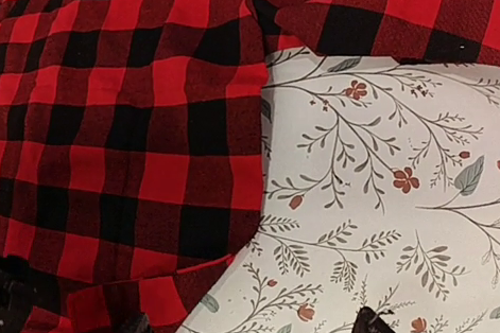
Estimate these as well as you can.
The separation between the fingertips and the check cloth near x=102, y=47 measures 31 cm.
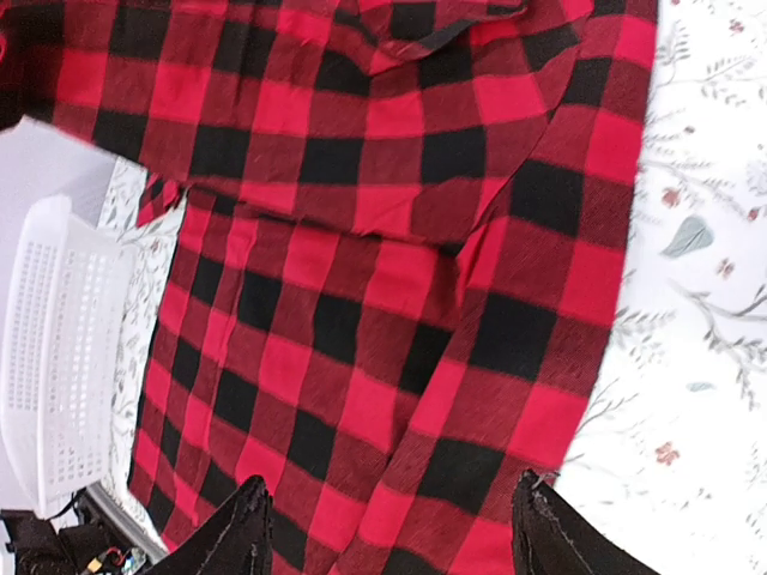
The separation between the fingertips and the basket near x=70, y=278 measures 38 cm.
